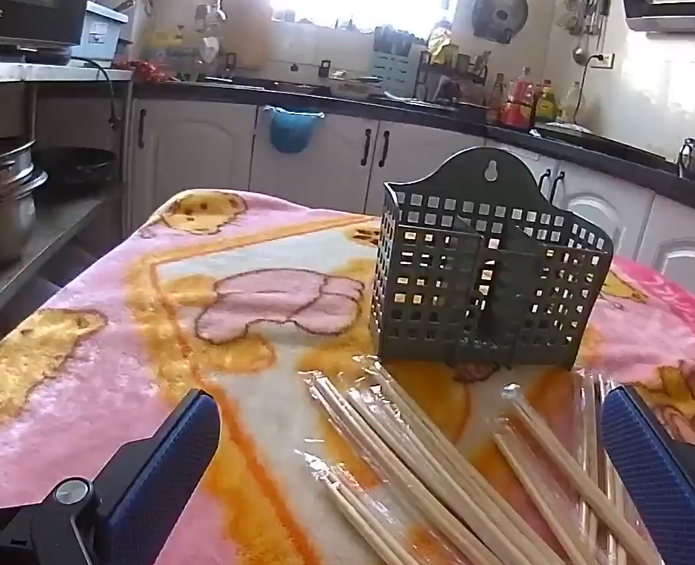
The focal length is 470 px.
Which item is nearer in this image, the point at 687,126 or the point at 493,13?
the point at 687,126

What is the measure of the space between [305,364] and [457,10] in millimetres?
2126

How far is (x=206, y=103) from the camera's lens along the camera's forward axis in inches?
54.02

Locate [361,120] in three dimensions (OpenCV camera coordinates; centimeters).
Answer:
(3.8, -54.0, 149.6)

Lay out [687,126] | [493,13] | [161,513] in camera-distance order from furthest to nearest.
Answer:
[493,13], [687,126], [161,513]

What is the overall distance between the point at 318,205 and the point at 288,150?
23.1cm

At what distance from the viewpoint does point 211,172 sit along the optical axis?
1.463m

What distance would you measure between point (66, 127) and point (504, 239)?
1500 millimetres

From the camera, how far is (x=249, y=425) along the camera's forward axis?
263mm

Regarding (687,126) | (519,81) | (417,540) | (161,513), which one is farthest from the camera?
(519,81)

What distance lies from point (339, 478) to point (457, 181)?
0.249 meters

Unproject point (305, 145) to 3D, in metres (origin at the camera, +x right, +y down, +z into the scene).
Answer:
(-0.142, -0.437, 1.453)

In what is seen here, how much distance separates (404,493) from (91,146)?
5.011 feet

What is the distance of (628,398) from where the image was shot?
0.092m

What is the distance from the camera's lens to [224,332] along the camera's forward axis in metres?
0.356

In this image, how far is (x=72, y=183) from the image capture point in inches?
42.44

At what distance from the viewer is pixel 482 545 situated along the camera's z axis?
0.191m

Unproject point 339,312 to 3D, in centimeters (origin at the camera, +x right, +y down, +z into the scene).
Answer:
(-0.7, 2.7, 41.2)

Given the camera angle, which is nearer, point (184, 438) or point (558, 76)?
point (184, 438)

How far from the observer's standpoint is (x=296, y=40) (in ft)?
6.096

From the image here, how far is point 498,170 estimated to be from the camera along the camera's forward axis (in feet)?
1.202

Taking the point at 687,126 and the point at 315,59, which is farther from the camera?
the point at 315,59

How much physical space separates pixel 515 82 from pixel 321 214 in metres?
1.484
